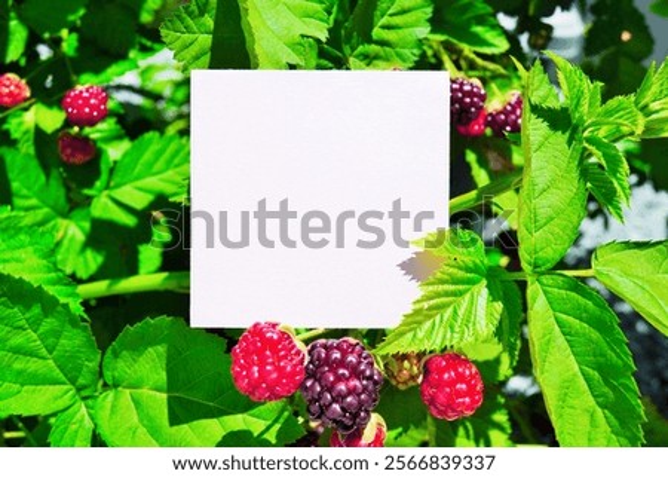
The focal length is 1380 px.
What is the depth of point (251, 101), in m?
0.363
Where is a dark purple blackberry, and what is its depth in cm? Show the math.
Position in the image: (340, 384)
Endpoints: (334, 339), (346, 433)
Apparent span = √((346 − 334)² + (433 − 339)²) = 95 px
True span ≈ 2.4 cm
Depth = focal length × true span ÷ apparent span = 1380 × 2.4 ÷ 95 = 34.9 cm
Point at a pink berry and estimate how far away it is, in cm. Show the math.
Position in the image: (267, 363)
Endpoints: (262, 323), (273, 400)
Apparent span = √((273 − 262)² + (400 − 323)²) = 78 px
True span ≈ 2.0 cm
Depth = focal length × true span ÷ apparent span = 1380 × 2.0 ÷ 78 = 35.4 cm
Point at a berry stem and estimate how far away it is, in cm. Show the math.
Position in the image: (137, 284)
Endpoints: (77, 291), (189, 280)
Apparent span = √((189 − 77)² + (291 − 280)²) = 113 px
True span ≈ 3.3 cm
Depth = focal length × true span ÷ apparent span = 1380 × 3.3 ÷ 113 = 40.3 cm
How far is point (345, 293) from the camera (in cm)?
36.7
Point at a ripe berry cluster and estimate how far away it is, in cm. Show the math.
Position in the image: (348, 379)
Endpoints: (232, 364), (481, 400)
Apparent span = √((481 − 232)² + (400 − 364)²) = 252 px
True span ≈ 6.4 cm
Depth = focal length × true span ÷ apparent span = 1380 × 6.4 ÷ 252 = 35.0 cm
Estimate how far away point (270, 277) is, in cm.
36.8
